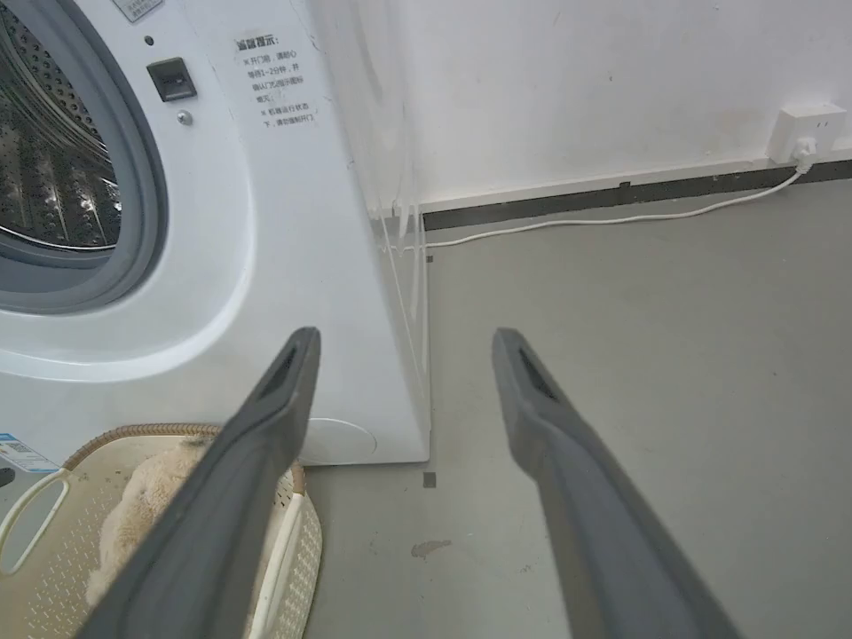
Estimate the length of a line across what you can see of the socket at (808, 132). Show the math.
True span ≈ 11.5 cm
Edge pixels: (771, 136), (840, 130)
Span in pixels = √((840 − 771)² + (136 − 130)²) = 69 px
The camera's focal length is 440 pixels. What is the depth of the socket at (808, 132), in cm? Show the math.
Depth = focal length × true span / span in pixels = 440 × 11.5 / 69 = 73.3 cm
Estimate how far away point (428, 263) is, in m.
0.85
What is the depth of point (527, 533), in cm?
48.3
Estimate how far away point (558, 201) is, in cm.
84.4
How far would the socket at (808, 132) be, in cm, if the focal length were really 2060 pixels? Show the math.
Depth = focal length × true span / span in pixels = 2060 × 11.5 / 69 = 343.3 cm
